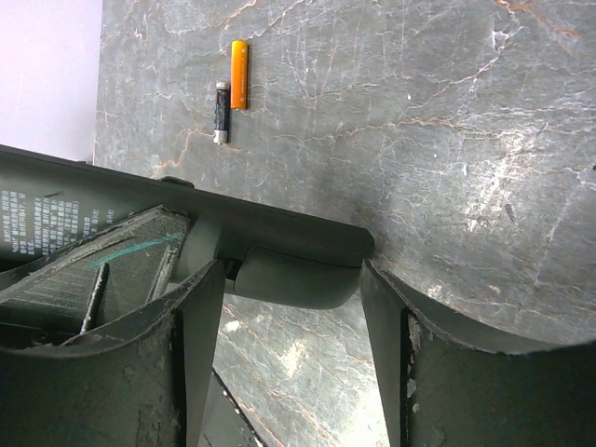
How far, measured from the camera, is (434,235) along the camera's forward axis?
156mm

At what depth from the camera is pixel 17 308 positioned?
0.459ft

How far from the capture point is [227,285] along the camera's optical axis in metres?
0.155

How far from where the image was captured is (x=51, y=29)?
471 millimetres

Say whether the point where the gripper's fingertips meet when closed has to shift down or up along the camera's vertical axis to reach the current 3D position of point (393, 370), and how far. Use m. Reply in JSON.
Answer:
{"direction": "down", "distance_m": 0.022}

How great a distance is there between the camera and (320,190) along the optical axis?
203 millimetres

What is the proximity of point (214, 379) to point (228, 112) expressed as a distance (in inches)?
8.57

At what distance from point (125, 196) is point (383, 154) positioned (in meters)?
0.113

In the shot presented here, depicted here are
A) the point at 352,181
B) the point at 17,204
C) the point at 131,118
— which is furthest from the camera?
the point at 131,118

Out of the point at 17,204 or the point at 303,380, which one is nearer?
the point at 17,204

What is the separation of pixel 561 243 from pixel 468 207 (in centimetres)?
3.3

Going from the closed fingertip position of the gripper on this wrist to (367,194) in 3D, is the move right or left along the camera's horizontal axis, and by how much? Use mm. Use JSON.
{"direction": "right", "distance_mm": 37}

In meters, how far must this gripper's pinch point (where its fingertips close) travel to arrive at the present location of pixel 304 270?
0.010

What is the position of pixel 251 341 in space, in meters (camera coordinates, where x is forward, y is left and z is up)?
(0.265, 0.032, -0.085)

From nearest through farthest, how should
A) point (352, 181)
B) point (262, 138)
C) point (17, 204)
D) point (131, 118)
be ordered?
point (17, 204) → point (352, 181) → point (262, 138) → point (131, 118)

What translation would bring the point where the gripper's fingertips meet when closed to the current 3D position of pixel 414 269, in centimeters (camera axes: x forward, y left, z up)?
(1.5, -5.6, -0.2)

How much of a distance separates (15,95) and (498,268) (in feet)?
1.976

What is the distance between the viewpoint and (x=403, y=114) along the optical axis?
0.534 ft

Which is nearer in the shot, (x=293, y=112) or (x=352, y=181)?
(x=352, y=181)

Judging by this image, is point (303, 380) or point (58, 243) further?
point (303, 380)

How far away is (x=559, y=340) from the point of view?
0.412 ft

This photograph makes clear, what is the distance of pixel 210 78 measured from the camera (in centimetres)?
27.8

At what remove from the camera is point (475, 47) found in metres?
0.138

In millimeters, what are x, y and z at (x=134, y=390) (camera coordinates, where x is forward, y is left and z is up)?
(65, 29, -30)

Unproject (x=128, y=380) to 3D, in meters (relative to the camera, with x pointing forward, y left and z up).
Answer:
(0.063, 0.029, -0.027)

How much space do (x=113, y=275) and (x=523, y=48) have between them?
0.569 ft

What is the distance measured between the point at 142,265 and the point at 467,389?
0.123 meters
